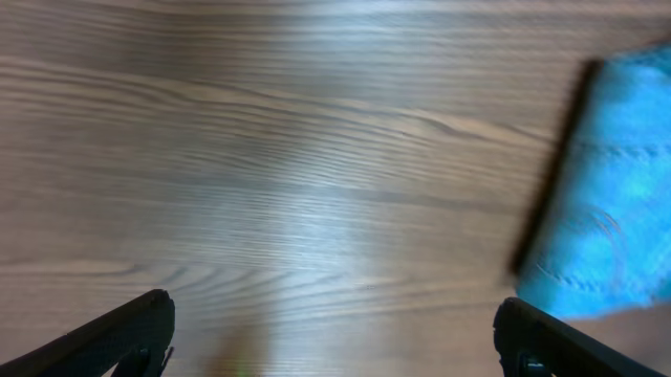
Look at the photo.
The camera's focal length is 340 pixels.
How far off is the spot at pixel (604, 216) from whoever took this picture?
10.9 in
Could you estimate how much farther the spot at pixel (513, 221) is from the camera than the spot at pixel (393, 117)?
2.3 in
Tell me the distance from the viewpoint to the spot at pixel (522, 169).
11.7 in
